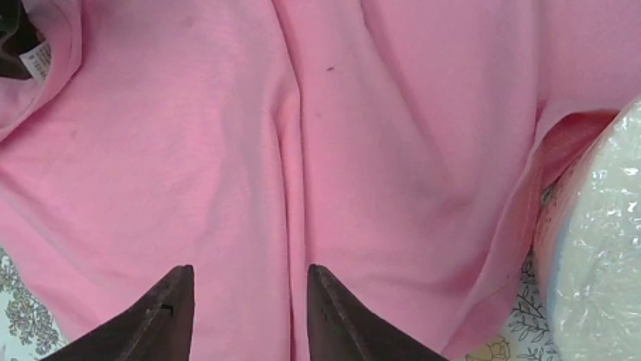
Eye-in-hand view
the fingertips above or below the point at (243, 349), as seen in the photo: above
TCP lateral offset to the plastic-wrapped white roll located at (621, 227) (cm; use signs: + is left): -9.1
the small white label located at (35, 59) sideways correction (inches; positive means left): 5.0
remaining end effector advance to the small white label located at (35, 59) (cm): 18.9
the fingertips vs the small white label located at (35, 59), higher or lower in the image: lower
